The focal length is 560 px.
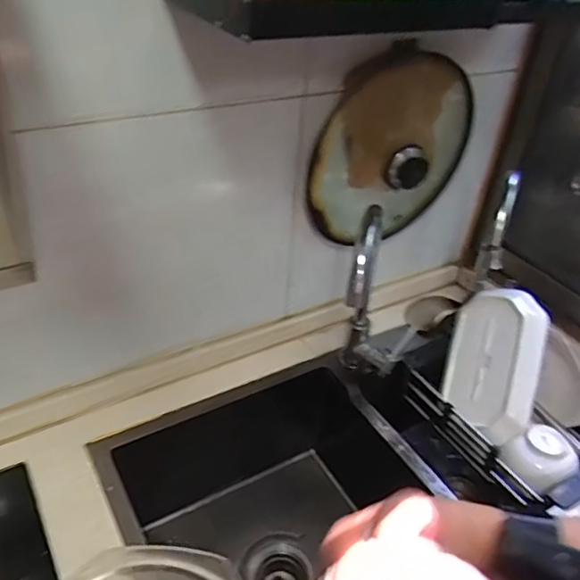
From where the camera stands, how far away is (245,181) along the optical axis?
0.853 metres

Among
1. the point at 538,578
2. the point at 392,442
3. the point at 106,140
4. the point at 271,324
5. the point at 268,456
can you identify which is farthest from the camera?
the point at 268,456

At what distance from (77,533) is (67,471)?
3.73 inches

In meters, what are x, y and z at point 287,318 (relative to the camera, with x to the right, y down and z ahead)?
(-0.004, 0.049, 0.983)

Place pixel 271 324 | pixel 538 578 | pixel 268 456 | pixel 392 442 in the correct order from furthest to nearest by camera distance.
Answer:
pixel 268 456 > pixel 271 324 > pixel 392 442 > pixel 538 578

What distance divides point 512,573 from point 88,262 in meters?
0.622

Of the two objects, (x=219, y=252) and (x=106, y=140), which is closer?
(x=106, y=140)

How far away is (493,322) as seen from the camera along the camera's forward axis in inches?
37.41

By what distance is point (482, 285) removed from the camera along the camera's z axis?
102.2 centimetres

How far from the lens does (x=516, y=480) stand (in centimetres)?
83.8

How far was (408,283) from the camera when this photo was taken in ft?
3.827

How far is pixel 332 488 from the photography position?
3.366 ft

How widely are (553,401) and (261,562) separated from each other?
1.801 ft

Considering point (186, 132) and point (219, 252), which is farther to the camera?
point (219, 252)

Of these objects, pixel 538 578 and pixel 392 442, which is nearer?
pixel 538 578

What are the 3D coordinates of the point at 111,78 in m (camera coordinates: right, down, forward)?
(-0.202, -0.241, 0.640)

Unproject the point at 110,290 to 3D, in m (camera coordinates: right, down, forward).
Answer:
(-0.258, 0.001, 0.807)

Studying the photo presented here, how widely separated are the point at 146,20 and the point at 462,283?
0.841 metres

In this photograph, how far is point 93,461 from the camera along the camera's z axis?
76.6cm

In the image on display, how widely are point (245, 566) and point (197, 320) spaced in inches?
15.41

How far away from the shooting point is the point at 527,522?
37.9cm

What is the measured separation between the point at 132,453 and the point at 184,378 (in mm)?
288

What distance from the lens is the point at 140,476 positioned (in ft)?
3.697
